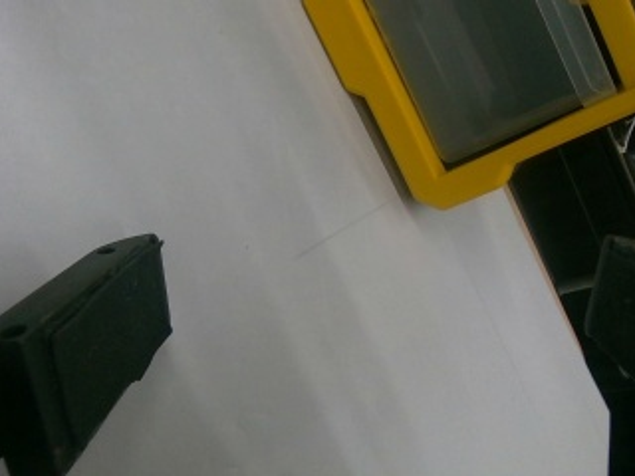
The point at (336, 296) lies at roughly 16.6 cm from the camera.
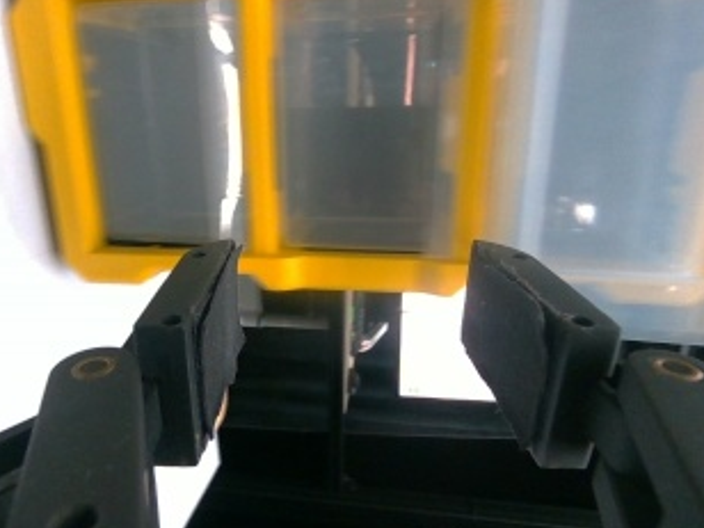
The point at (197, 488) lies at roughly 45.5 cm from the camera.
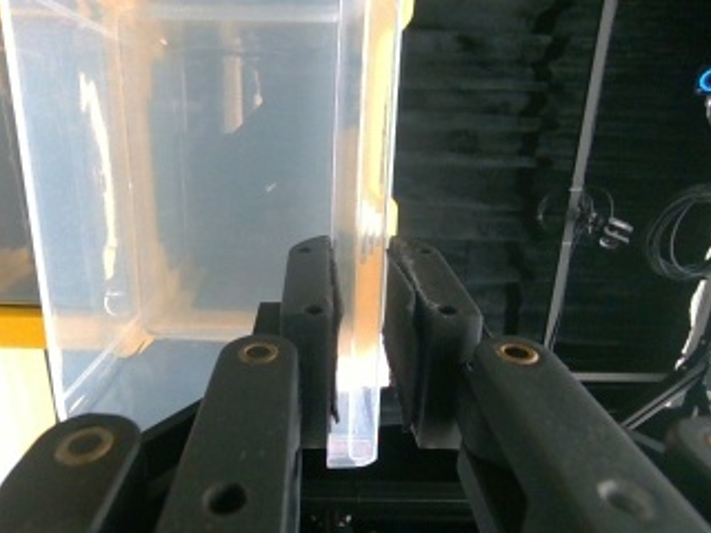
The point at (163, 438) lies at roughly 6.6 cm from the camera.
